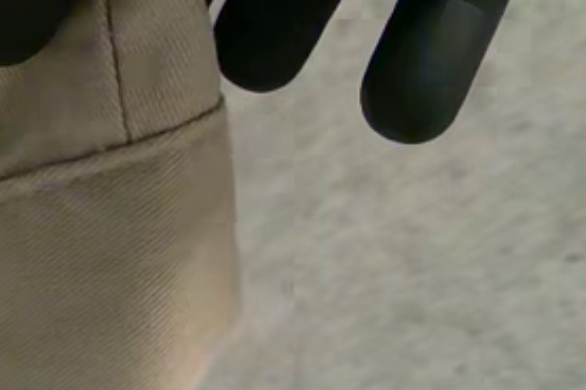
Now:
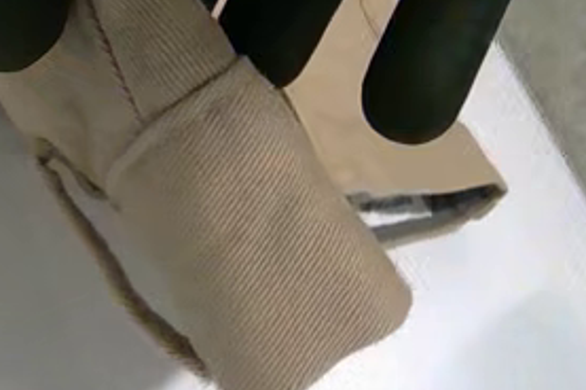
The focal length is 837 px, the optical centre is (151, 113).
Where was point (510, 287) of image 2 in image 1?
out of view
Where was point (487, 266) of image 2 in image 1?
out of view
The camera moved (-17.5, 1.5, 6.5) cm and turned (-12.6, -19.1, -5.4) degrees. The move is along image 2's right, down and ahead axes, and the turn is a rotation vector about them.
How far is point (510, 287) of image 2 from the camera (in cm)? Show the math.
Match in image 1: out of view, so can't triangulate
Estimated depth ≈ 43.1 cm
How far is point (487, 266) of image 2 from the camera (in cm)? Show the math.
Match in image 1: out of view, so can't triangulate
Estimated depth ≈ 42.3 cm
